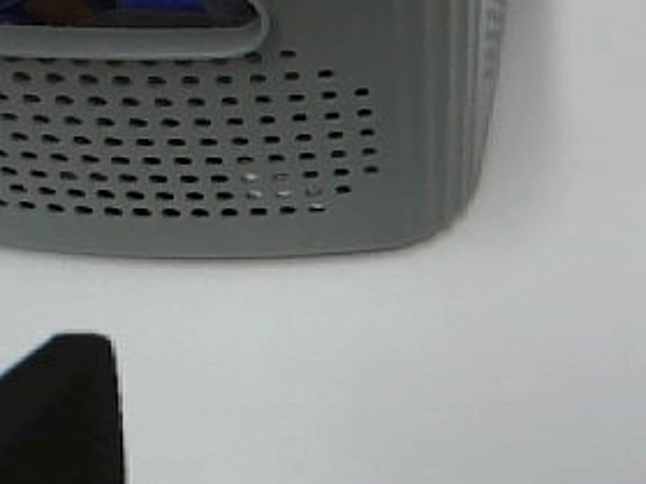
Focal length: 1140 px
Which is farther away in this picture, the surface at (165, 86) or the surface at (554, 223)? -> The surface at (554, 223).
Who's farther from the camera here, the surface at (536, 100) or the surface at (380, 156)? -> The surface at (536, 100).
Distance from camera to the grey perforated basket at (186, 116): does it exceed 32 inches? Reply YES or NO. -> NO.
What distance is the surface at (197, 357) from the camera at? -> Roughly 16.6 inches.
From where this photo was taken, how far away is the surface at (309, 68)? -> Roughly 13.6 inches.
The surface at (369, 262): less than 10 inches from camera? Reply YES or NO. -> NO.
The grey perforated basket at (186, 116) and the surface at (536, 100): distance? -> Roughly 6.8 inches.
